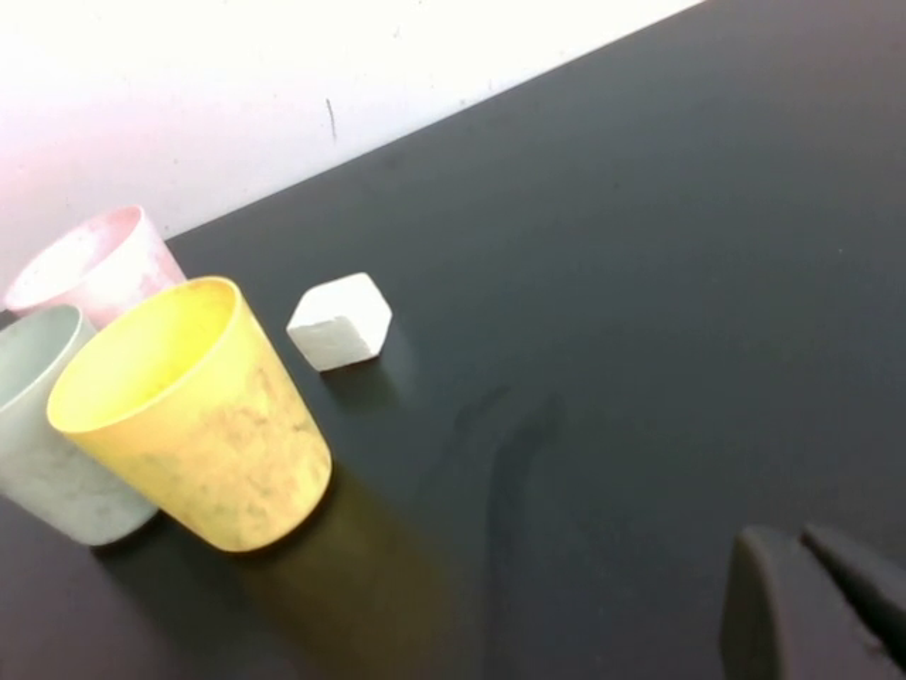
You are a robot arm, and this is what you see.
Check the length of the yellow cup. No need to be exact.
I make the yellow cup about 9 cm.
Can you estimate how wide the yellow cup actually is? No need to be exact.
About 6 cm across.
